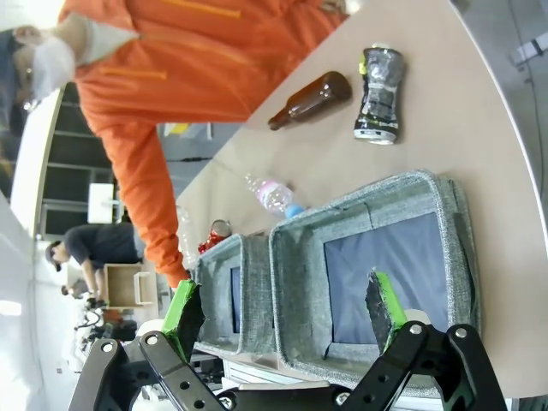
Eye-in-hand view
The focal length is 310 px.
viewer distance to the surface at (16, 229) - 3267 millimeters
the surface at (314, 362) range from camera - 427 millimeters
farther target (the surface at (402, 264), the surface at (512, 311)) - the surface at (402, 264)
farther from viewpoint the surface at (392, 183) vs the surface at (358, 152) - the surface at (358, 152)
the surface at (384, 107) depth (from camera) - 371 millimeters
